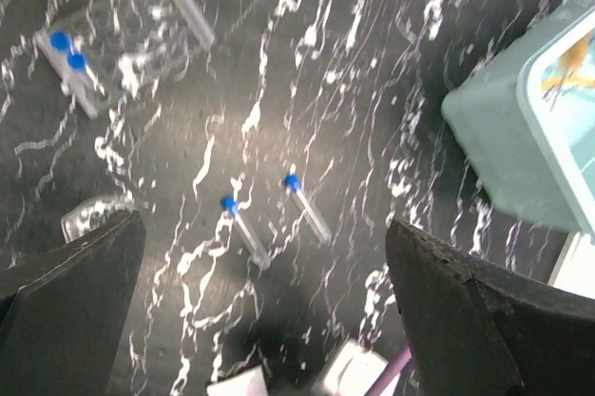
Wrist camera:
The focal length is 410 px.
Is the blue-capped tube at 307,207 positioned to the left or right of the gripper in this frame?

Right, that's it.

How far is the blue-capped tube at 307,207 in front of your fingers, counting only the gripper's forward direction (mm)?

Close to 175 mm.

